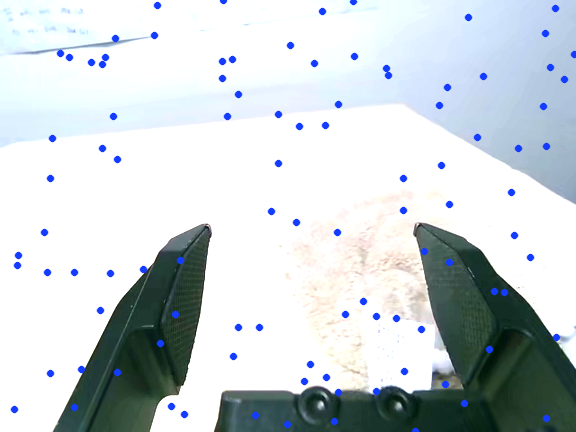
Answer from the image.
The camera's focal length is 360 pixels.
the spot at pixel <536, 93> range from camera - 87cm.
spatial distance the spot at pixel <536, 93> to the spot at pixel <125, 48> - 98cm.
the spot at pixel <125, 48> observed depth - 78cm.
